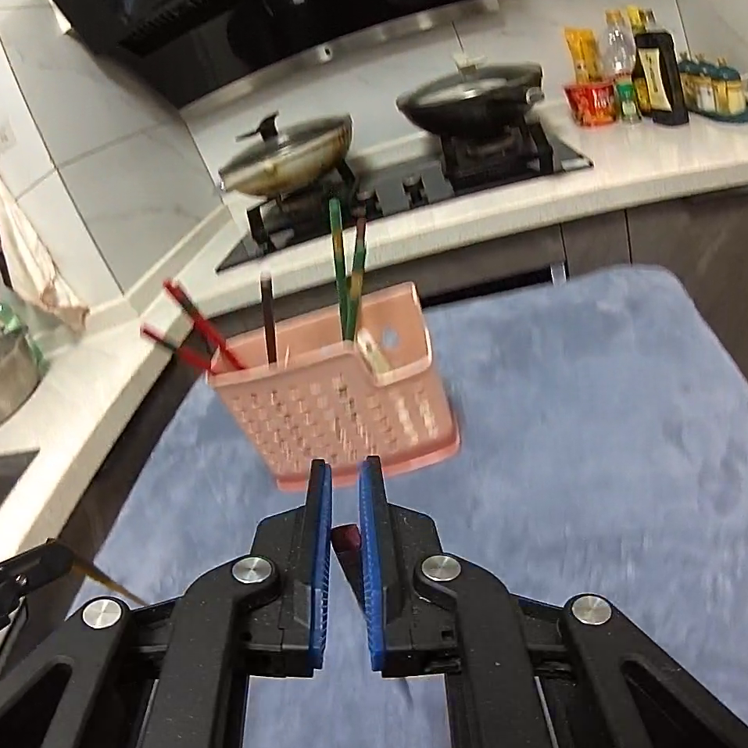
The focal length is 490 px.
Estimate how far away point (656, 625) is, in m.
0.227
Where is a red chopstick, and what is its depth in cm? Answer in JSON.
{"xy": [211, 333], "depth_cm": 43.3}
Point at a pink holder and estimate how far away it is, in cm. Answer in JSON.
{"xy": [320, 403], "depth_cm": 39.3}
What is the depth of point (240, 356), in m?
0.442
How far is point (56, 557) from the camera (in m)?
0.198
